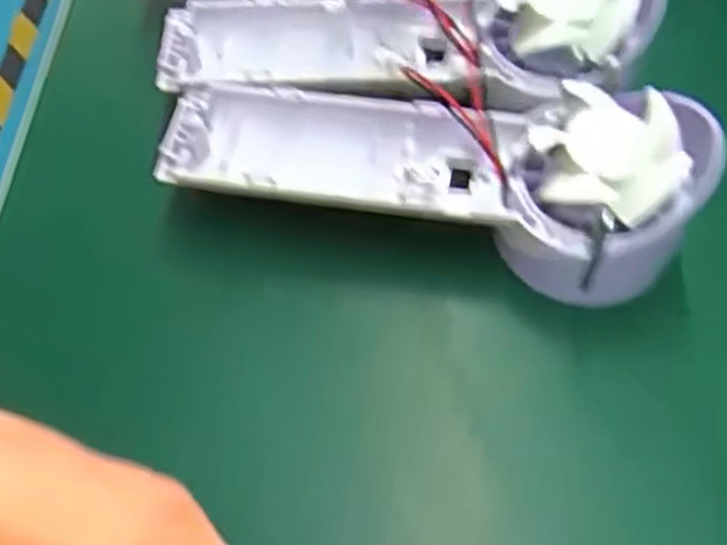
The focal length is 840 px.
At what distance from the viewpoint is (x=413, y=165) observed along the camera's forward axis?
0.933 feet

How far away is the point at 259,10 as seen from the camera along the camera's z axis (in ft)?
1.06

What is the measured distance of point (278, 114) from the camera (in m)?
0.30

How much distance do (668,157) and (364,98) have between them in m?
0.10

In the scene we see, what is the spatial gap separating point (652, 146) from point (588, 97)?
0.03 m

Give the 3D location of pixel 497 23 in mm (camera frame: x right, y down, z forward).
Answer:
(50, -93, 311)

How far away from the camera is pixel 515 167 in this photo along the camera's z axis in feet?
0.93

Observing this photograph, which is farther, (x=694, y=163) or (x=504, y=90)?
(x=504, y=90)

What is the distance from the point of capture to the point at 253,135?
30.0 cm

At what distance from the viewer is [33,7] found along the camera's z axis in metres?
1.49

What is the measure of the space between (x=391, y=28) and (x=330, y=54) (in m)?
0.03

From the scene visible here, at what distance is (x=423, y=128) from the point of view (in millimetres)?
291

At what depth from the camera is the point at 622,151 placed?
0.25 metres

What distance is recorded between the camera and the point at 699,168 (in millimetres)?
250

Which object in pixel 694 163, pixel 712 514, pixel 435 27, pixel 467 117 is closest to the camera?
pixel 694 163

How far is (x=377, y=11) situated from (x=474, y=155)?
0.237ft

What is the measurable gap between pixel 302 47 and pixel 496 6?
7.6 cm

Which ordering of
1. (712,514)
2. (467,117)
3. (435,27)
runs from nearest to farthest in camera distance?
(467,117)
(435,27)
(712,514)

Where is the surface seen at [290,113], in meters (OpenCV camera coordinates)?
(-0.026, -0.056, 0.297)

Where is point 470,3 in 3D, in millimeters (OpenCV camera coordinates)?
(41, -103, 321)

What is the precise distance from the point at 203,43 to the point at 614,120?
154mm

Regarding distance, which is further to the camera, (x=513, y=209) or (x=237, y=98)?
(x=237, y=98)

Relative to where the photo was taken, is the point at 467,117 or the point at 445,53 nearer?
the point at 467,117
